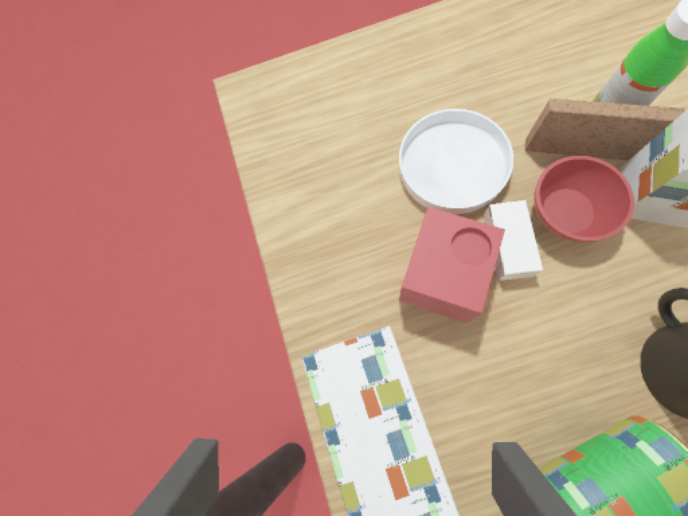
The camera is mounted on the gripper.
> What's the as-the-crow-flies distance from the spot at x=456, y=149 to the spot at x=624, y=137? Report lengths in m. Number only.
0.158
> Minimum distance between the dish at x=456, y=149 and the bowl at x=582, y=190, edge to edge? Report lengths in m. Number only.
0.027
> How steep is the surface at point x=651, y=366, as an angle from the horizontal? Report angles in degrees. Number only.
89
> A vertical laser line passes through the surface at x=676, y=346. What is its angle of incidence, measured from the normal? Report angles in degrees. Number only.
90
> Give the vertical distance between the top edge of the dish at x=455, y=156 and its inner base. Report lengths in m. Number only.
0.018
